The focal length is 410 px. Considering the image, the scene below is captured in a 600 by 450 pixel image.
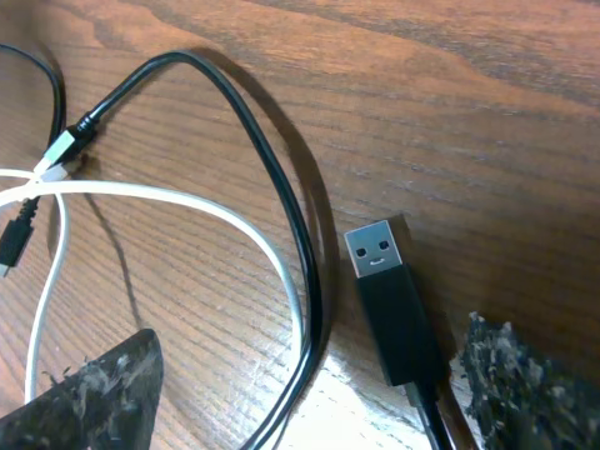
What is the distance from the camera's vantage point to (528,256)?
9.0cm

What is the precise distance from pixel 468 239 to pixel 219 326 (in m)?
0.086

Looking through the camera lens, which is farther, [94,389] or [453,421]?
[453,421]

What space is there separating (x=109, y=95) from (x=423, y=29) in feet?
0.442

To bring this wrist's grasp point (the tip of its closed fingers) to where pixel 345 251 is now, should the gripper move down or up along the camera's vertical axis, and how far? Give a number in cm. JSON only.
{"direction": "up", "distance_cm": 2.7}

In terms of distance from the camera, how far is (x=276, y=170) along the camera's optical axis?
0.125 metres

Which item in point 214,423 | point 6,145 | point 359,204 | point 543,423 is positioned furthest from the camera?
point 6,145

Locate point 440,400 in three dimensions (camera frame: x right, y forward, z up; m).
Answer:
(0.035, 0.099, -0.043)

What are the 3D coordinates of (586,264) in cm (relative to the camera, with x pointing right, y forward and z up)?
(6.1, 8.4, -0.8)

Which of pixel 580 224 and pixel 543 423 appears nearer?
pixel 543 423

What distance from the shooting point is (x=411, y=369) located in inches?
3.90

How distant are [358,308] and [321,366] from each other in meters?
0.021

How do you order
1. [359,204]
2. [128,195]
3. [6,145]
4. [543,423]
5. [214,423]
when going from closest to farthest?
[543,423] < [359,204] < [214,423] < [128,195] < [6,145]

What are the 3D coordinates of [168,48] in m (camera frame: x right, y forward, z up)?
(-0.053, 0.163, 0.071)

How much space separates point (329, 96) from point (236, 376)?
0.308 feet

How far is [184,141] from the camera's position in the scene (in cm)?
15.5

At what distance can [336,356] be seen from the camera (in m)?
0.114

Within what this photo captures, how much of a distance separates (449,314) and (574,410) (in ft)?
0.129

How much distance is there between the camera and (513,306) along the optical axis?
9.1 centimetres

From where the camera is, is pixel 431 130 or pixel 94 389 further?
pixel 431 130

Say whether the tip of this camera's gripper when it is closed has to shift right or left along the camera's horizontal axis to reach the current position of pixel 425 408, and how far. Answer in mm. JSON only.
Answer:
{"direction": "right", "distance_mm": 29}

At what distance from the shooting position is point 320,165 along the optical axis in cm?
12.2

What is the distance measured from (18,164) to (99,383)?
207 mm

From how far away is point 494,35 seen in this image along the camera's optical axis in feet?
0.319

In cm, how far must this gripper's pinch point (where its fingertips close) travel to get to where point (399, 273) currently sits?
3.3

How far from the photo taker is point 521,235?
9.1 cm

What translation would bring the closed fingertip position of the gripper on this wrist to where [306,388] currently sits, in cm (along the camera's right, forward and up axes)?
(0.0, 2.4, -1.3)
